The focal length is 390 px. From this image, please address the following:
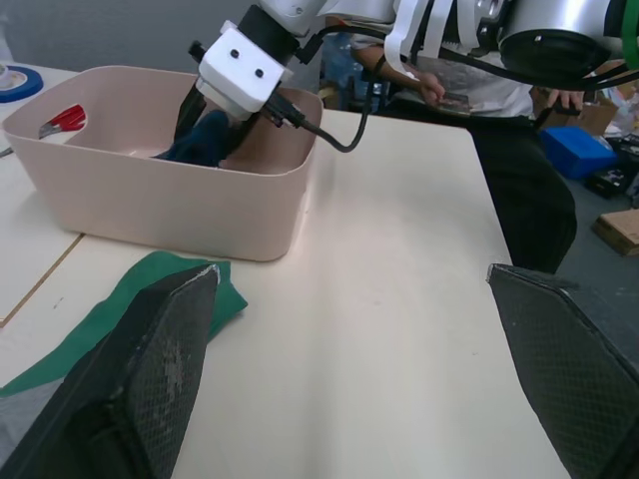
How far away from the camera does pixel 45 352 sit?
0.846ft

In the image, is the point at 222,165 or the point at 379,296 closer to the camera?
the point at 379,296

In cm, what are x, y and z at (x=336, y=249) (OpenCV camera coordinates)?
(1.7, 1.2, 36.2)

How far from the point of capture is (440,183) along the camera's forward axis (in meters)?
0.464

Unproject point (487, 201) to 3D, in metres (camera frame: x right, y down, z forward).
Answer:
(0.190, -0.040, 0.443)

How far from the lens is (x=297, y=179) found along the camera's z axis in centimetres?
29.0

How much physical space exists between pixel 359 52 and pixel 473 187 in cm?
67.6

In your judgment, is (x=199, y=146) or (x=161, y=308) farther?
(x=199, y=146)

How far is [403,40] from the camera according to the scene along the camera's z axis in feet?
0.851

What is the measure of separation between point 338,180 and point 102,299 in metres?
0.266

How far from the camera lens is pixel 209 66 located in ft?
0.831

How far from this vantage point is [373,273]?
34.3 centimetres

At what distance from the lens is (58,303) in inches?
11.41

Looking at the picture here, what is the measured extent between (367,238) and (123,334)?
324mm

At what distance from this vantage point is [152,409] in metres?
0.062

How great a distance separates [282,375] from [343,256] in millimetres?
128

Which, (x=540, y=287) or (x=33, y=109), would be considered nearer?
(x=540, y=287)
